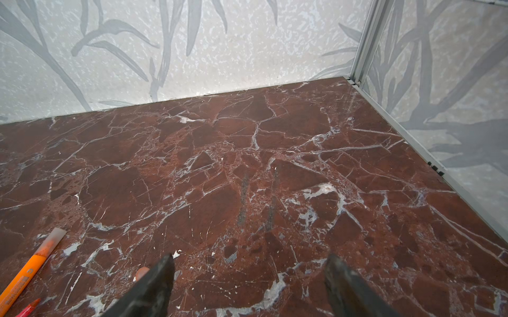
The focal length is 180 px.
### How far is the separate cap at pixel x=48, y=246 from my fingertips?
[A] 0.67 m
[B] 0.33 m
[C] 1.38 m
B

